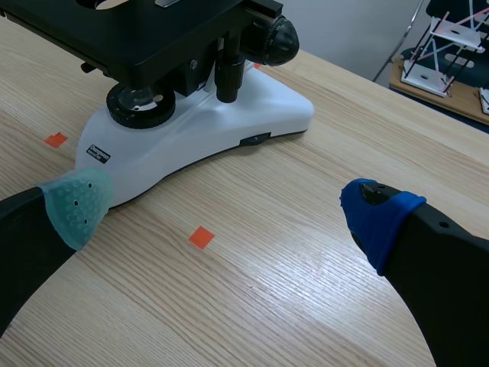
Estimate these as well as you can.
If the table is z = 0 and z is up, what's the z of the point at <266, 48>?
It's 0.145 m up.
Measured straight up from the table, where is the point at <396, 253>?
It's 0.211 m up.
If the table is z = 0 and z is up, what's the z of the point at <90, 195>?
It's 0.198 m up.
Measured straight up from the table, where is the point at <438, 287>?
It's 0.222 m up.
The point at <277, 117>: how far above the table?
It's 0.042 m up.
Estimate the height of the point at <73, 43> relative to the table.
It's 0.182 m up.
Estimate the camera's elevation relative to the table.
It's 0.291 m up.
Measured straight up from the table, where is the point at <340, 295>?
It's 0.000 m up.
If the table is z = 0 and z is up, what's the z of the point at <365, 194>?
Its height is 0.211 m.
